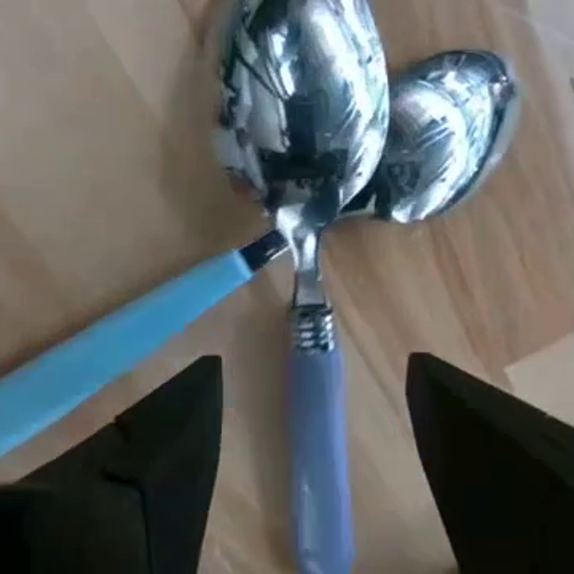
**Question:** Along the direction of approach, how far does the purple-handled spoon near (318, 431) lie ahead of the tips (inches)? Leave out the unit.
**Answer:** 0.8

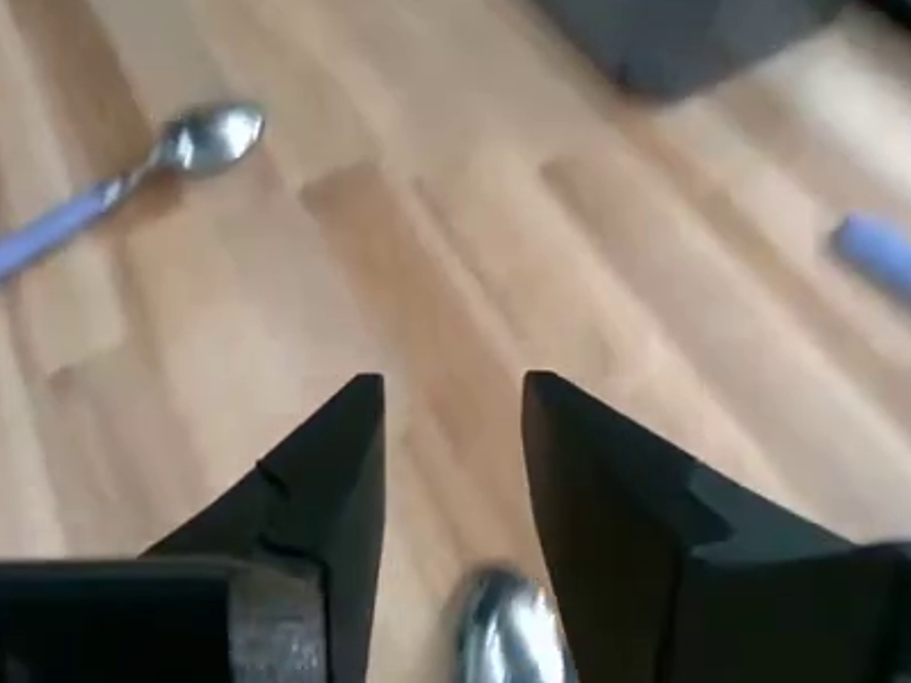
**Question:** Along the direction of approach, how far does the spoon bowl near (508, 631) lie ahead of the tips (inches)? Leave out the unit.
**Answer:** 3.2

